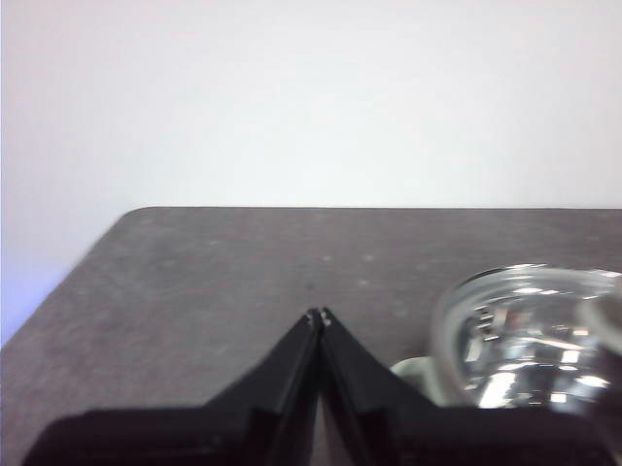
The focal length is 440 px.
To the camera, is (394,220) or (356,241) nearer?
(356,241)

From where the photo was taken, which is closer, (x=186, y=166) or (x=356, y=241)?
(x=356, y=241)

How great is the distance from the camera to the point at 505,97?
770 mm

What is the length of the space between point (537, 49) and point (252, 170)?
526mm

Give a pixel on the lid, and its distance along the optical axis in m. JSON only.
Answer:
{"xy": [525, 335], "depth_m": 0.363}

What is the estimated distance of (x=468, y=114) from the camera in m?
0.78

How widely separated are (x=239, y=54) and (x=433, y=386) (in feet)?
2.02

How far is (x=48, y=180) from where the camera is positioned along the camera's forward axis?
788 mm

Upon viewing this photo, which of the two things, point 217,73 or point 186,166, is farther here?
point 186,166

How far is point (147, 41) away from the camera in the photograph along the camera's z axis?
702 mm

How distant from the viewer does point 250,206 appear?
0.83 m

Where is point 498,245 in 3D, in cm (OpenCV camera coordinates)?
(28.8, 1.8, 71.1)

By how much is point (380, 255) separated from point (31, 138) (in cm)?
62.0

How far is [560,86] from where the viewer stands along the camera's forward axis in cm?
76.7

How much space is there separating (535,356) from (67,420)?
0.38 m

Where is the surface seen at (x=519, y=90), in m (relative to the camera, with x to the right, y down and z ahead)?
(0.347, -0.247, 0.767)

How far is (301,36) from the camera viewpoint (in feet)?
2.33

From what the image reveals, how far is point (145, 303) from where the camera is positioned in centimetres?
56.0
